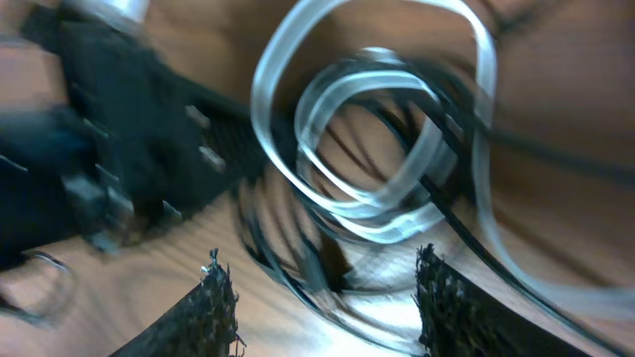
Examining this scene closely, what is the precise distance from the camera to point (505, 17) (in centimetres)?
15.6

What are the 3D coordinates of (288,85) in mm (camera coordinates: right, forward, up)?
(-18, 215, 61)

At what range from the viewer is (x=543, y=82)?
0.15 m

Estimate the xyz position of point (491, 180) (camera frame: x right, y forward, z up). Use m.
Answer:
(0.084, 0.153, -0.002)

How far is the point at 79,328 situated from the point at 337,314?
28.0cm

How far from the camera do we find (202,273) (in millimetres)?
238

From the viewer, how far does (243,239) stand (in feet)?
0.73

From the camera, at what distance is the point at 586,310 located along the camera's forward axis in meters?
0.13

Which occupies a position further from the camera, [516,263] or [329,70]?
[329,70]

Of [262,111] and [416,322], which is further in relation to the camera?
[262,111]

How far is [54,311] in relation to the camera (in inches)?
13.16

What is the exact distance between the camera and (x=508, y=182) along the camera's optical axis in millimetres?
149

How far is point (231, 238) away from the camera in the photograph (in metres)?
0.23

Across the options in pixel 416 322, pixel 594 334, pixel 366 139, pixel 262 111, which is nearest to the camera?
pixel 416 322

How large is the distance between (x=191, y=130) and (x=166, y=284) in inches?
7.02

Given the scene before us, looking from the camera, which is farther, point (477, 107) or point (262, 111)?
point (262, 111)

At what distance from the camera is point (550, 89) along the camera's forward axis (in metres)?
0.14

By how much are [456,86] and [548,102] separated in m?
0.04

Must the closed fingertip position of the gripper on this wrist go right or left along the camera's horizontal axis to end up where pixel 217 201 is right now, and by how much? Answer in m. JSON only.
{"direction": "left", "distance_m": 0.040}

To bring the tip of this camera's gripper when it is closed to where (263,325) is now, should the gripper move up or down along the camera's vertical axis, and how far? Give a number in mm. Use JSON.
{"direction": "down", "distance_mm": 61}

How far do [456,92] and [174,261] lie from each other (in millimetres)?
232

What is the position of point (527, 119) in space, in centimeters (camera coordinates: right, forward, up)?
(9.9, 14.8, 2.7)

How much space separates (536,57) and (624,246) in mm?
89

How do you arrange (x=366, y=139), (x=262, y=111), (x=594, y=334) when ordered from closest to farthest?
(x=594, y=334), (x=366, y=139), (x=262, y=111)

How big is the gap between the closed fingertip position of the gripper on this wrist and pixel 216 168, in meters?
0.07

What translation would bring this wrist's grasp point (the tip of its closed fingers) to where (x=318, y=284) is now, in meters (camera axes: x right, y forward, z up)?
(0.003, 0.096, -0.029)

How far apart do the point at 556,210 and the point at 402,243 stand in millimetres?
70
